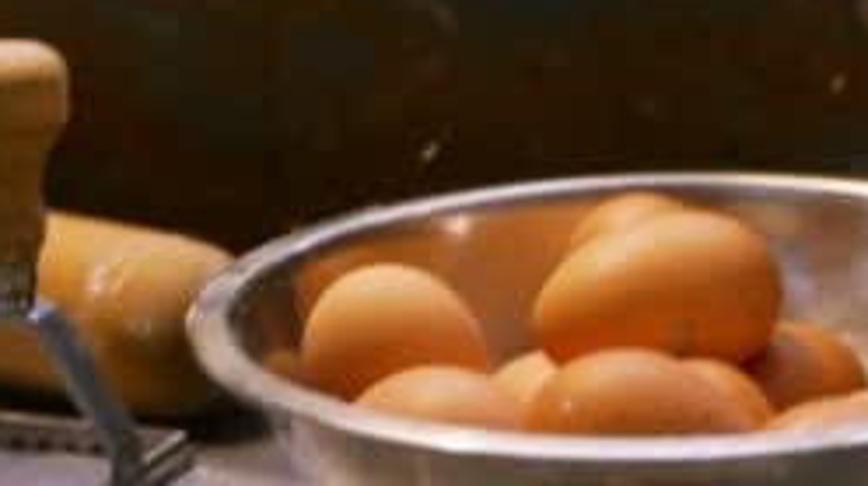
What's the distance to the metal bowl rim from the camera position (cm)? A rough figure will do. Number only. 108
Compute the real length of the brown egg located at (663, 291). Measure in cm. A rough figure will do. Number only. 6
